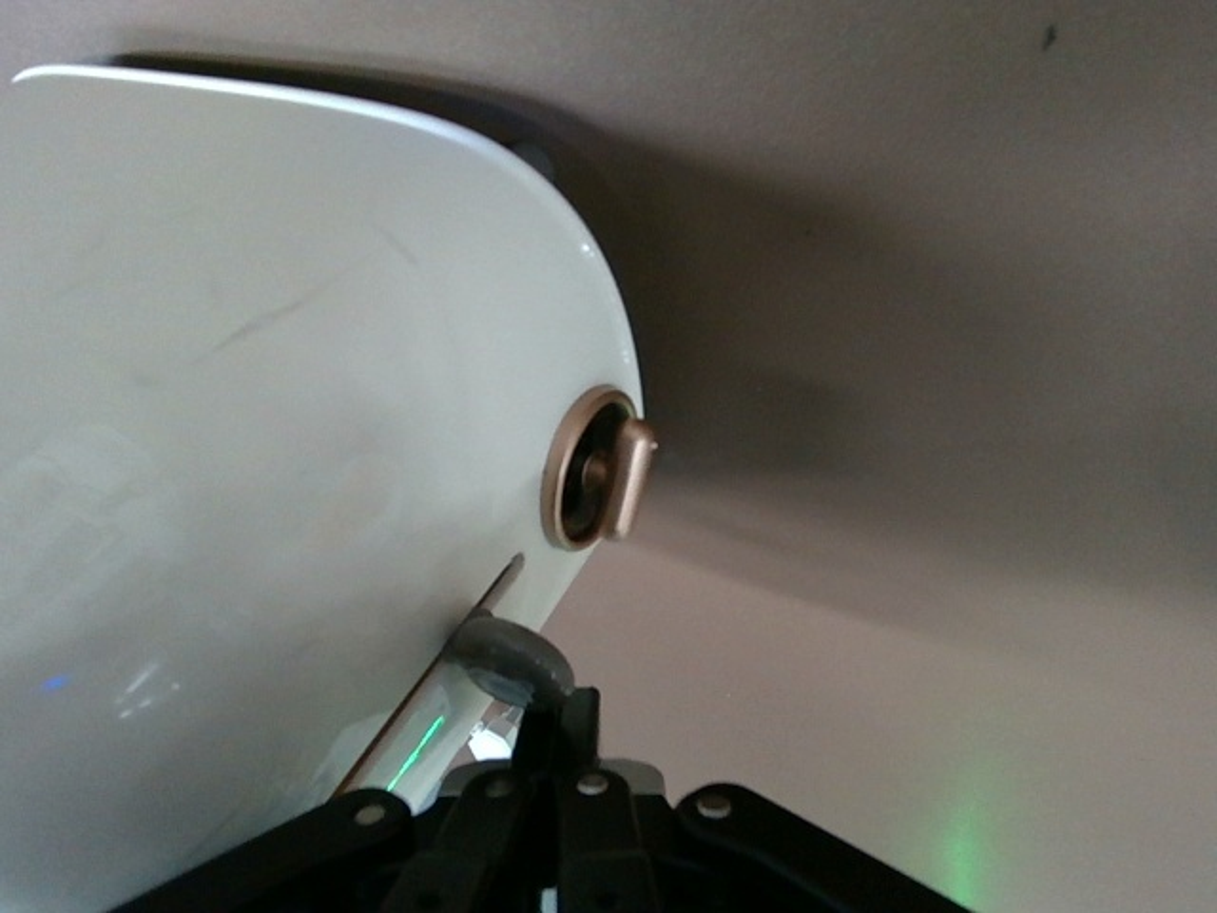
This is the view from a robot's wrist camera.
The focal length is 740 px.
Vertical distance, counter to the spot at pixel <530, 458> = 5.9 centimetres.
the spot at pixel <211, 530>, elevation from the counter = 11.2 centimetres.
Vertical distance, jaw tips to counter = 8.9 centimetres.
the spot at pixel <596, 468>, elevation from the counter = 4.5 centimetres.
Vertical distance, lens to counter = 13.9 centimetres.
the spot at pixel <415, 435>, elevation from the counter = 7.8 centimetres.
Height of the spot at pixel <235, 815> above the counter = 13.8 centimetres.
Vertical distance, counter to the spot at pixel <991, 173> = 0.0 centimetres.
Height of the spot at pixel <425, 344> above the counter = 6.5 centimetres.
